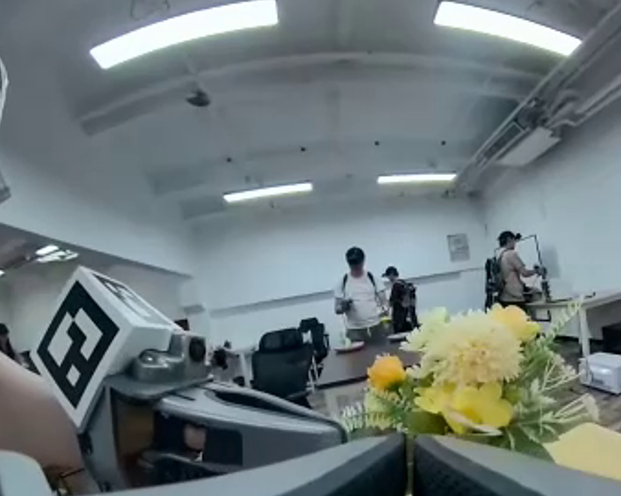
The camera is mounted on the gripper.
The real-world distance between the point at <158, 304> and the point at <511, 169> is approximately 734 centimetres.
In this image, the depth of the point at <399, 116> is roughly 387 centimetres.
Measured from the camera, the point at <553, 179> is 333 centimetres away.
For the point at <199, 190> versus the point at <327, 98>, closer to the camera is the point at <327, 98>.
